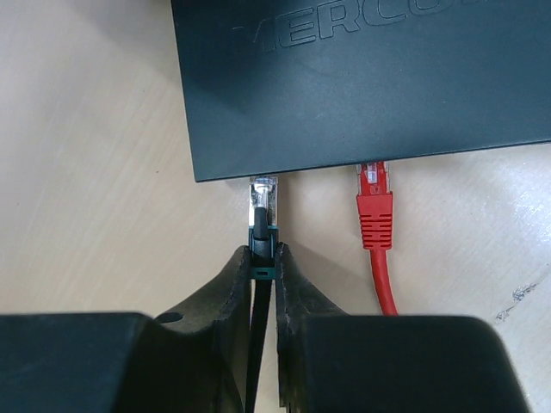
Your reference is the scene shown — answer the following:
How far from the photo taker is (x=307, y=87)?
0.119 metres

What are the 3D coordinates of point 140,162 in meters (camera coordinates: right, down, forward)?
(-0.070, -0.024, 0.175)

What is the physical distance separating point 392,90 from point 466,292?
8.5 cm

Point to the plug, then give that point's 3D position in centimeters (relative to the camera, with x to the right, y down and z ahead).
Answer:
(263,200), at (-0.6, -0.4, 13.7)

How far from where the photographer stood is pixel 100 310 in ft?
0.656

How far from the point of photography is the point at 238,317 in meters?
0.072

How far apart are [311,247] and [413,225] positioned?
4.4cm

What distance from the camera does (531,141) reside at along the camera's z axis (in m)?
0.100

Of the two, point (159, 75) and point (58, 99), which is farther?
point (58, 99)

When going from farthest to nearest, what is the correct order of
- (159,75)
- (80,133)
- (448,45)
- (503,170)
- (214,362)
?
(80,133) → (159,75) → (503,170) → (448,45) → (214,362)

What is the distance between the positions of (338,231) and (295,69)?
0.224 ft

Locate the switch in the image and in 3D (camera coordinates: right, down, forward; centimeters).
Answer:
(362,95), at (2.8, -3.8, 11.3)

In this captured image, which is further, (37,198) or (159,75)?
(37,198)

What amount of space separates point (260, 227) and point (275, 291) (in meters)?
0.047

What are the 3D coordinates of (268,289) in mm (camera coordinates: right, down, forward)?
(-2, 22, 93)

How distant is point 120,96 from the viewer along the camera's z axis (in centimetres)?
17.3

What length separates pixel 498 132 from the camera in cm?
10.3

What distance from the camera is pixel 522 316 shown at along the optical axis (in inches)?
5.11

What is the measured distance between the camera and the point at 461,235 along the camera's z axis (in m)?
0.133
